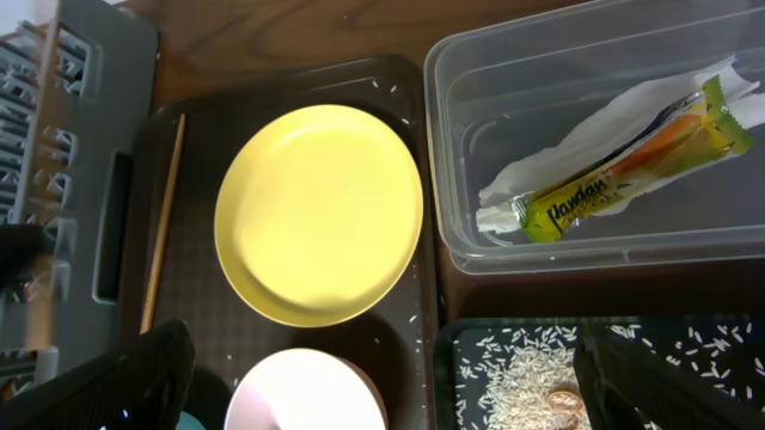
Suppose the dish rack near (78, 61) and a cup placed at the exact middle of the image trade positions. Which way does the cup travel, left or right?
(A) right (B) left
B

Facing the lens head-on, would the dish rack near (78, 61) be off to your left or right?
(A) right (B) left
A

